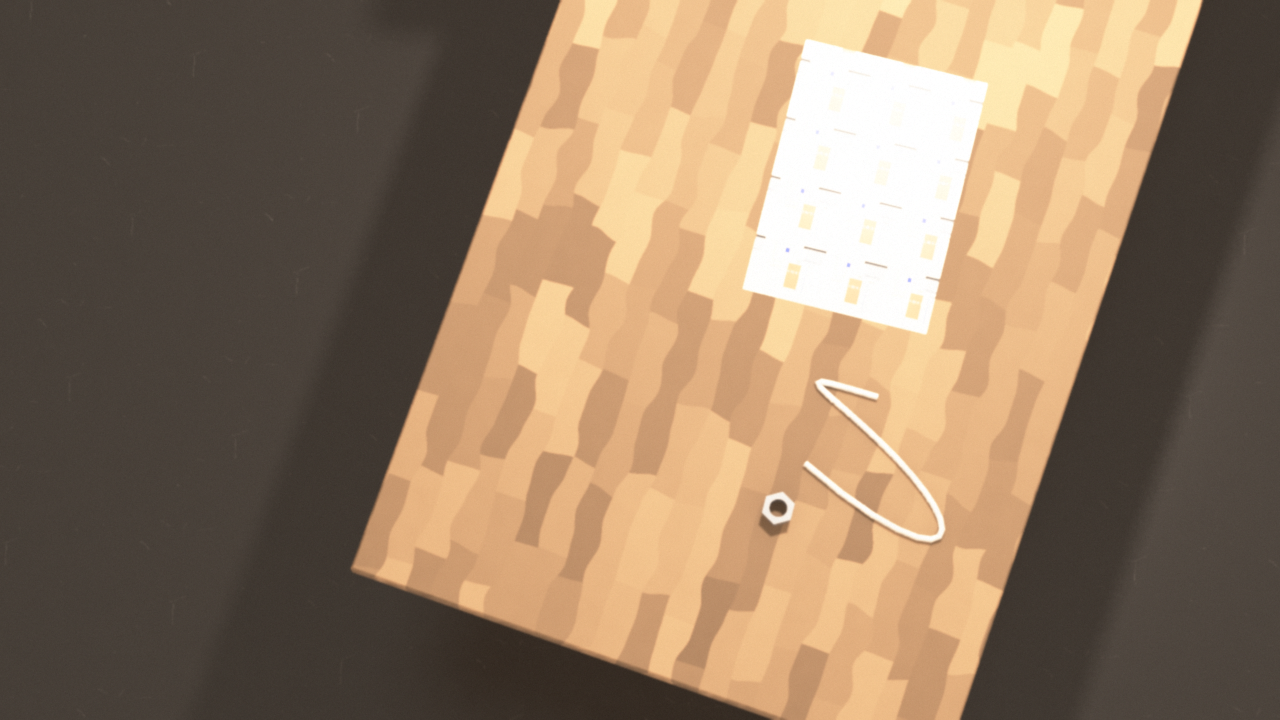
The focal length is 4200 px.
To fit around the sheet of paper at column 865, row 186, the fingers should spread 0.21 meters.
In the real world, the longest dimension of the sheet of paper at column 865, row 186 is about 0.29 meters.
Seen from the camera, the sheet of paper at column 865, row 186 lies at a depth of 4.71 meters.
The estimated depth of the nut at column 782, row 499 from the camera is 4.62 meters.
